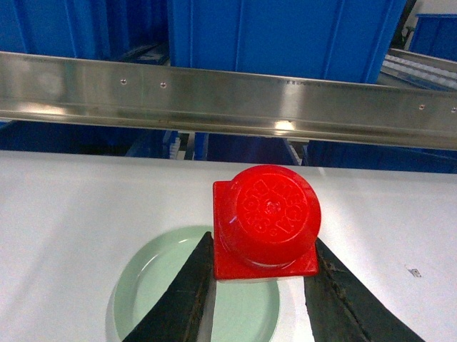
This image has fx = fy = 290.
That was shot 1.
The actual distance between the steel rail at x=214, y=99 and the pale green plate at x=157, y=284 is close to 26.3 centimetres.
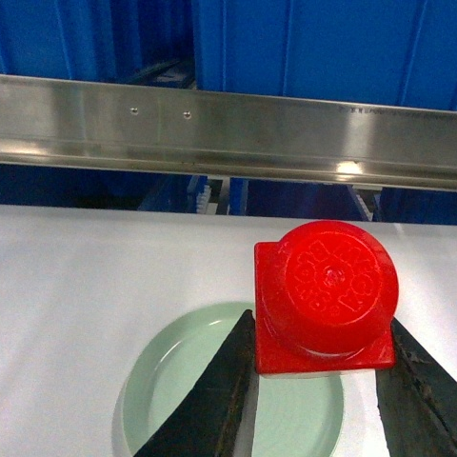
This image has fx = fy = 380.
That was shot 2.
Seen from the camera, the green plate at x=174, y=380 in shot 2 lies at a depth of 32.9 centimetres.
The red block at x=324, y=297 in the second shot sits 7.4 centimetres from the camera.
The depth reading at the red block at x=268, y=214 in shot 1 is 7.4 centimetres.
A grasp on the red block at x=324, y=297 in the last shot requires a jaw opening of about 3.1 centimetres.
